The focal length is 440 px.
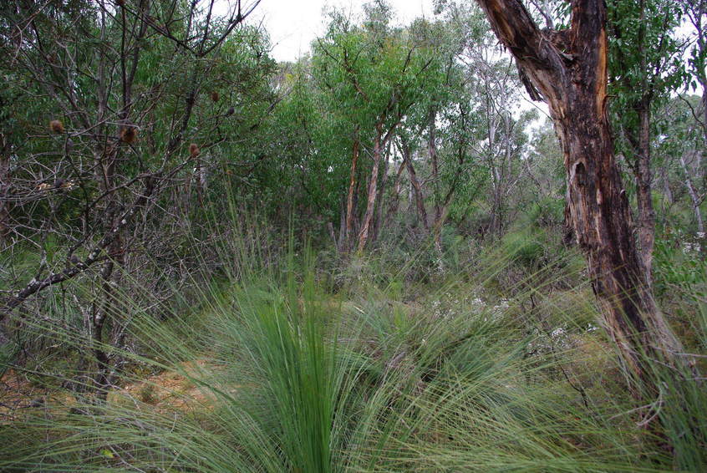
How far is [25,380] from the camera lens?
7.47 feet

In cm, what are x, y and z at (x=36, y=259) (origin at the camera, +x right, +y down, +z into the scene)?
(-213, 15, 297)

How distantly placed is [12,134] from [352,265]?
3357mm

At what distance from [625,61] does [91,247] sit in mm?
4483

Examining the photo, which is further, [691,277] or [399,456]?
[691,277]

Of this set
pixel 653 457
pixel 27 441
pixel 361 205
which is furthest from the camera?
pixel 361 205

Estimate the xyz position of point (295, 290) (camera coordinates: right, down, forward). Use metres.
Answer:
(-0.21, 0.19, 1.57)

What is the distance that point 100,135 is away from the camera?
1.88m

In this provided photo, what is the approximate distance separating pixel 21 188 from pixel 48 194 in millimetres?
232

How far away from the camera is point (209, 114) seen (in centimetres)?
426

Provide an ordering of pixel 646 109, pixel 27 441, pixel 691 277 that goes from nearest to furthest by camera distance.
1. pixel 27 441
2. pixel 691 277
3. pixel 646 109

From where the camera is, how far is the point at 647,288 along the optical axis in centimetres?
213

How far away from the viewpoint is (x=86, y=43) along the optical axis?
104 inches

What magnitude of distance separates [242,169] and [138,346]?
4207 mm

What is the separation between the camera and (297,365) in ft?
4.88

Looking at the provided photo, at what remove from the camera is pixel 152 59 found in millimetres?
3822

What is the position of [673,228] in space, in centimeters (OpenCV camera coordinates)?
(315, -8, 437)

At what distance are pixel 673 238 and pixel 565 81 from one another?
302 cm

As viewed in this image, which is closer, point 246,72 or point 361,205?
point 246,72

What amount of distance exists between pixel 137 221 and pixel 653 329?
2768 millimetres

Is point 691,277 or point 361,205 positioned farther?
point 361,205

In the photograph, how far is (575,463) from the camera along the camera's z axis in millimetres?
1044

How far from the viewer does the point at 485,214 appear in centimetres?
1386
